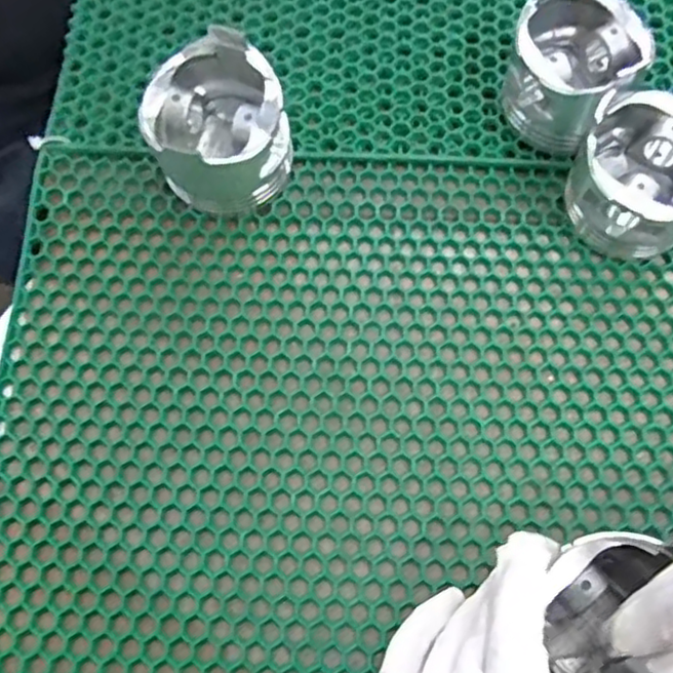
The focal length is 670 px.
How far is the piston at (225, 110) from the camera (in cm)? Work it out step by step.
Endpoints: (215, 25), (216, 216)
Real span ≈ 10.2 cm
Span in the image = √((216 − 215)² + (216 − 25)²) = 191 px
Distance = focal length × real span / span in the image = 670 × 10.2 / 191 = 35.8 cm
